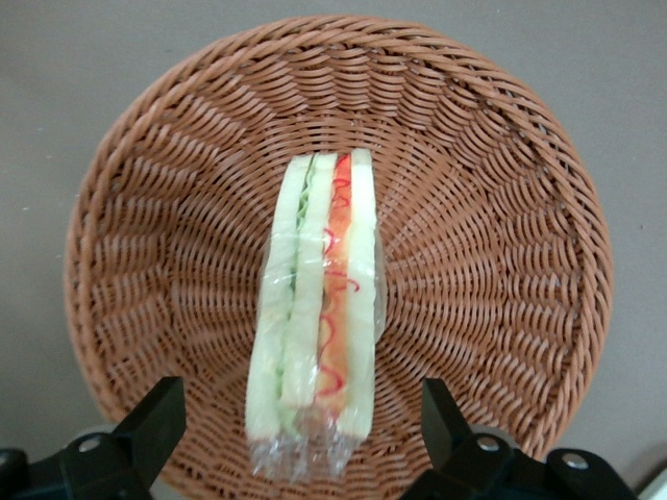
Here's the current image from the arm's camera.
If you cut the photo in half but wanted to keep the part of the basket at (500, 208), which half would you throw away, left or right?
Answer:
left
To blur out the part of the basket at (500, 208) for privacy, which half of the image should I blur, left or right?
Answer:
right
